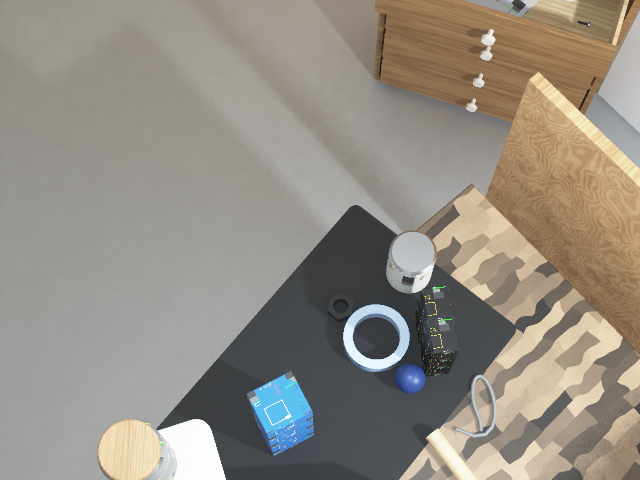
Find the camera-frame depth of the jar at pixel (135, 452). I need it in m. ~1.39 m.
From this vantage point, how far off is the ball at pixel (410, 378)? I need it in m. ~1.76 m.
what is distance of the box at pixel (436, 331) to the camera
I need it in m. ~1.66 m.
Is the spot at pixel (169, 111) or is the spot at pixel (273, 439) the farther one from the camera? The spot at pixel (169, 111).
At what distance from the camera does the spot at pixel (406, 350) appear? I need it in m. ~1.79 m.
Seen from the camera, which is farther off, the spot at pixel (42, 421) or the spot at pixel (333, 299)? The spot at pixel (42, 421).
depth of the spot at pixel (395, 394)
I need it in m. ~1.80 m.
